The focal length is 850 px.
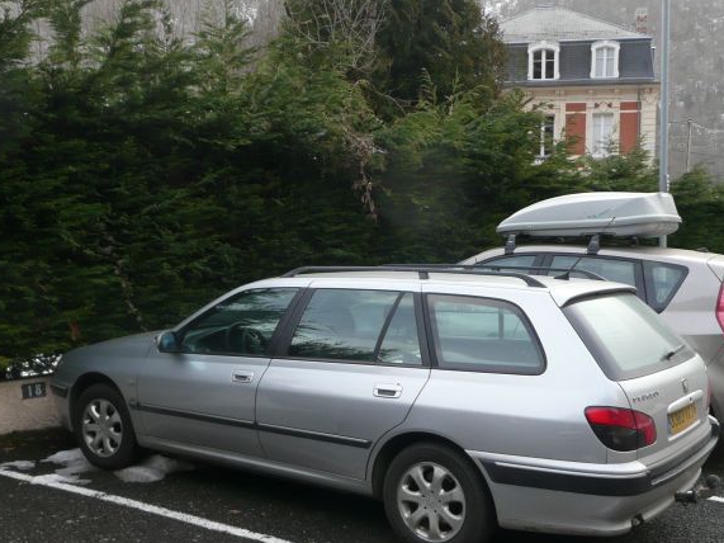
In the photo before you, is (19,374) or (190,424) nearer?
(190,424)

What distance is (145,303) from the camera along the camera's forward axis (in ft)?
25.4

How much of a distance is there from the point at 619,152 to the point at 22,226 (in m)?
10.3

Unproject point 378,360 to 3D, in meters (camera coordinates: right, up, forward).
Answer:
(0.09, -0.50, 4.75)

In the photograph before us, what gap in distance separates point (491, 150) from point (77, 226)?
5442mm

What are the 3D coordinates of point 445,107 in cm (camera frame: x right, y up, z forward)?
(128, 251, 1311)

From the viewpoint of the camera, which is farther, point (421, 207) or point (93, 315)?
point (421, 207)

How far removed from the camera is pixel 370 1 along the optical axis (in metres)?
20.8

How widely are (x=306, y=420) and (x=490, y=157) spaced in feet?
21.9

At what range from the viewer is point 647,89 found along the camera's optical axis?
41.6m

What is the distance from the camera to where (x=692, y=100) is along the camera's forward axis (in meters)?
64.3

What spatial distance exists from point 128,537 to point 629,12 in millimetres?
70157

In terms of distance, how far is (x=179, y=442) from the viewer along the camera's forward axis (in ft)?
18.3

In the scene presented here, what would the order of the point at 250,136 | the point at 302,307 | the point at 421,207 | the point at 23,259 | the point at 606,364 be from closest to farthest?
the point at 606,364, the point at 302,307, the point at 23,259, the point at 250,136, the point at 421,207

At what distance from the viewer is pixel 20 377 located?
23.6 ft

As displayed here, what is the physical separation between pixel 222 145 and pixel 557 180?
567 cm

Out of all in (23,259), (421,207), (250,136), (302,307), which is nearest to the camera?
(302,307)

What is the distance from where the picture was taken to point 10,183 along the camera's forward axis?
6.75m

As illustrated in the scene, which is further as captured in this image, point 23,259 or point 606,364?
point 23,259

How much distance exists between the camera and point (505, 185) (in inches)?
444

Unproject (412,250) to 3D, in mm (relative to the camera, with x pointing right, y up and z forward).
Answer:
(613, 250, 10234)

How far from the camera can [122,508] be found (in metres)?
5.20

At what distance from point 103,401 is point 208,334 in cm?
108
